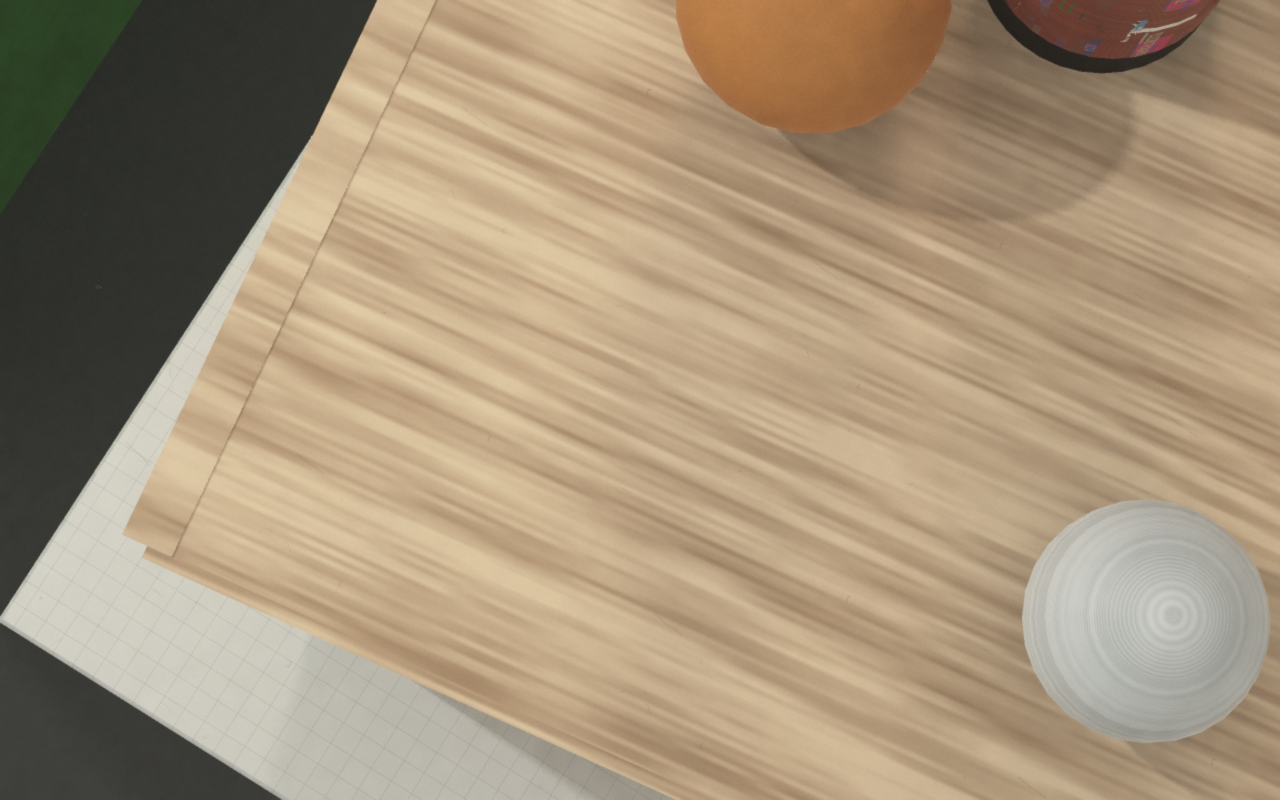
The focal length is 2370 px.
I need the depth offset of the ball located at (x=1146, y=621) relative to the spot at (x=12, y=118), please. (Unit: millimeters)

-1055 mm

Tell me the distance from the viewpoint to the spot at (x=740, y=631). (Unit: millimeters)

638 mm

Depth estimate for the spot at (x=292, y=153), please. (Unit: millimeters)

1720 mm

